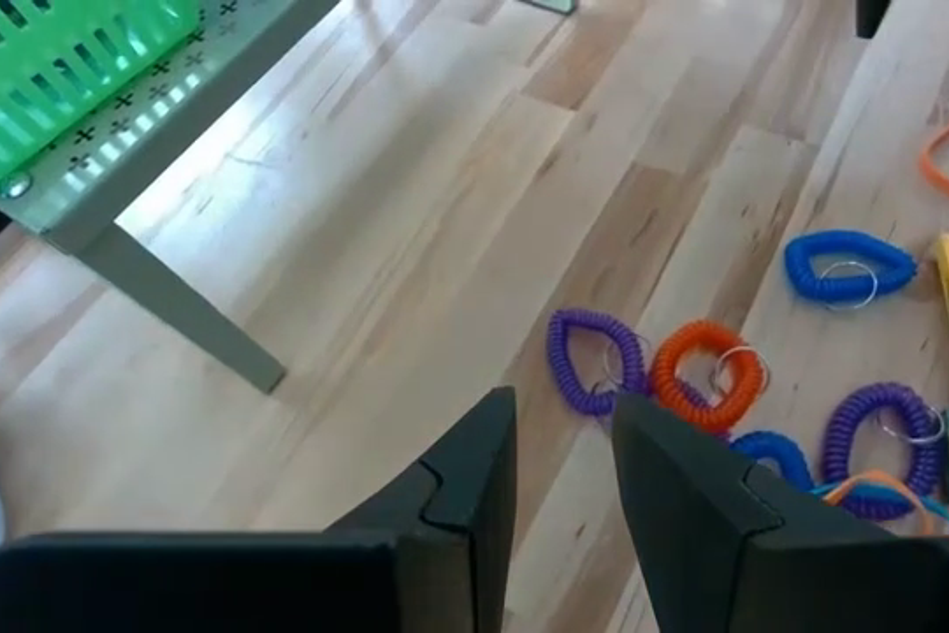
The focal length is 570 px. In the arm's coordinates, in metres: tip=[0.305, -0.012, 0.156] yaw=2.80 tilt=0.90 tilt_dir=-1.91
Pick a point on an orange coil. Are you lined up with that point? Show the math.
Orange coil: pixel (702, 334)
Where the gripper would land, going straight down: (538, 554)
Offset right in the picture ≈ 0.077 m
Offset up in the picture ≈ 0.089 m
Picture right, in the arm's axes = (cos(yaw), sin(yaw)) = (cos(2.80), sin(2.80)) = (-0.942, 0.335)
Picture up, in the arm's axes = (-sin(yaw), cos(yaw)) = (-0.335, -0.942)
Move = offset right × picture right + offset up × picture up = 0.077 × (-0.942, 0.335) + 0.089 × (-0.335, -0.942) = (-0.102, -0.058) m
Goal = tip + move = (0.305, -0.012) + (-0.102, -0.058) = (0.203, -0.070) m
Distance to move = √((-0.102)² + (-0.058)²) = 0.117 m
Lined up (within 0.02 m)? 0.117 ≥ 0.02, so no
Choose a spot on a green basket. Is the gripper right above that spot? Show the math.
Green basket: pixel (41, 55)
Where the gripper would land, going straight down: (538, 554)
Offset right in the picture ≈ -0.137 m
Offset up in the picture ≈ 0.102 m
Picture right, in the arm's axes = (cos(yaw), sin(yaw)) = (cos(2.80), sin(2.80)) = (-0.942, 0.335)
Picture up, in the arm's axes = (-sin(yaw), cos(yaw)) = (-0.335, -0.942)
Move = offset right × picture right + offset up × picture up = -0.137 × (-0.942, 0.335) + 0.102 × (-0.335, -0.942) = (0.095, -0.142) m
Goal = tip + move = (0.305, -0.012) + (0.095, -0.142) = (0.400, -0.154) m
Distance to move = √(0.095² + (-0.142)²) = 0.171 m
Lined up (within 0.02 m)? 0.171 ≥ 0.02, so no
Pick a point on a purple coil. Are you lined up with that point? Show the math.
Purple coil: pixel (884, 394)
Where the gripper would land, going straight down: (538, 554)
Offset right in the picture ≈ 0.148 m
Offset up in the picture ≈ 0.057 m
Picture right, in the arm's axes = (cos(yaw), sin(yaw)) = (cos(2.80), sin(2.80)) = (-0.942, 0.335)
Picture up, in the arm's axes = (-sin(yaw), cos(yaw)) = (-0.335, -0.942)
Move = offset right × picture right + offset up × picture up = 0.148 × (-0.942, 0.335) + 0.057 × (-0.335, -0.942) = (-0.159, -0.004) m
Goal = tip + move = (0.305, -0.012) + (-0.159, -0.004) = (0.146, -0.016) m
Distance to move = √((-0.159)² + (-0.004)²) = 0.159 m
Lined up (within 0.02 m)? 0.159 ≥ 0.02, so no
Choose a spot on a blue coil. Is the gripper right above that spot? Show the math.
Blue coil: pixel (830, 243)
Where the gripper would land, going straight down: (538, 554)
Offset right in the picture ≈ 0.145 m
Offset up in the picture ≈ 0.133 m
Picture right, in the arm's axes = (cos(yaw), sin(yaw)) = (cos(2.80), sin(2.80)) = (-0.942, 0.335)
Picture up, in the arm's axes = (-sin(yaw), cos(yaw)) = (-0.335, -0.942)
Move = offset right × picture right + offset up × picture up = 0.145 × (-0.942, 0.335) + 0.133 × (-0.335, -0.942) = (-0.181, -0.077) m
Goal = tip + move = (0.305, -0.012) + (-0.181, -0.077) = (0.124, -0.089) m
Distance to move = √((-0.181)² + (-0.077)²) = 0.197 m
Lined up (within 0.02 m)? 0.197 ≥ 0.02, so no
